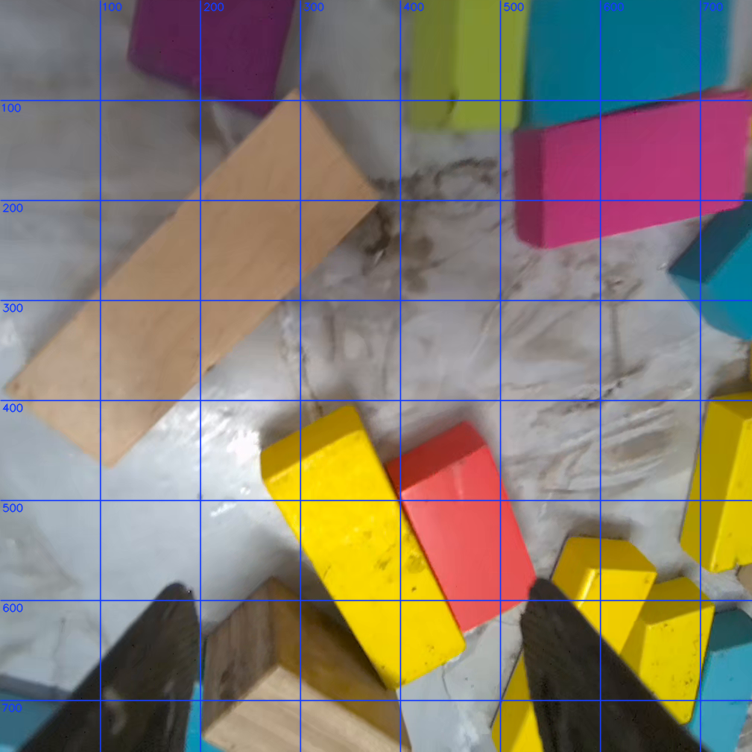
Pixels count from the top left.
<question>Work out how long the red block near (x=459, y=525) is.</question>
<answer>6.1 cm</answer>
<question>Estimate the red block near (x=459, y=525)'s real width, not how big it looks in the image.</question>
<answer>2.9 cm</answer>
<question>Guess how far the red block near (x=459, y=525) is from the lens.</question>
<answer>15.0 cm</answer>
